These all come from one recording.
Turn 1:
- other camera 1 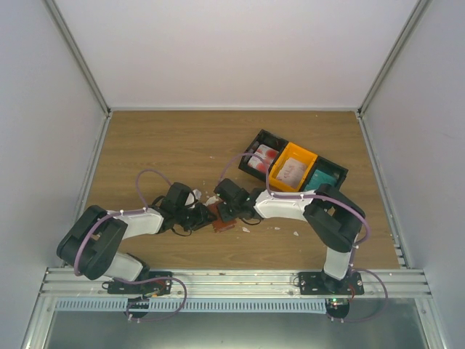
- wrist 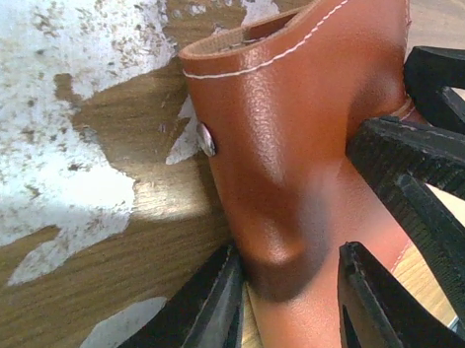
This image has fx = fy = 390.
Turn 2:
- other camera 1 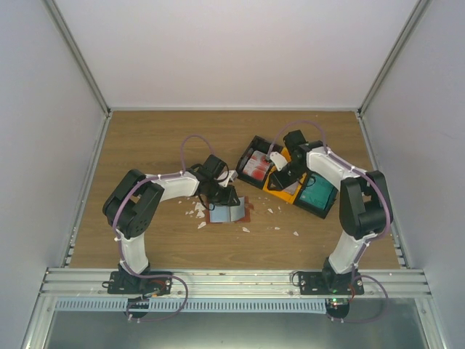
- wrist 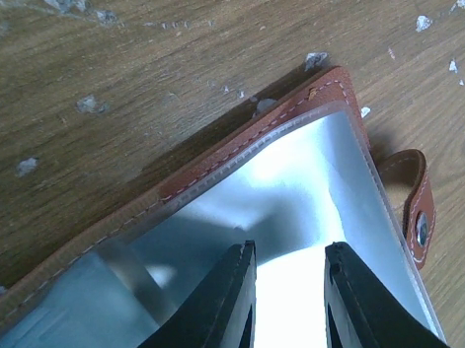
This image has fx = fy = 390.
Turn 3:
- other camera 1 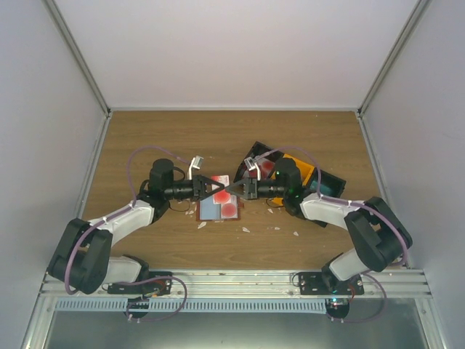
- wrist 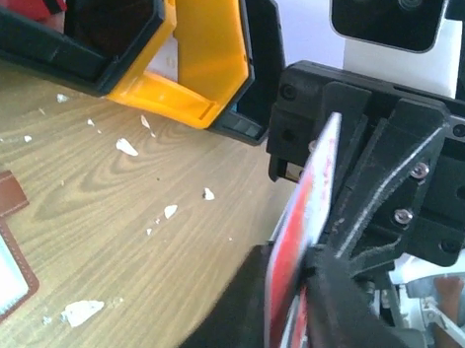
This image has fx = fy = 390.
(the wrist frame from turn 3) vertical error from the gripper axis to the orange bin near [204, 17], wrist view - 9 millimetres up.
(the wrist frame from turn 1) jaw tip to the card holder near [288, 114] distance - 43 millimetres.
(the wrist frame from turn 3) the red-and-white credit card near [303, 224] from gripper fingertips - 21 millimetres.
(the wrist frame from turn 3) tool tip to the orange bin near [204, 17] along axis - 313 millimetres.
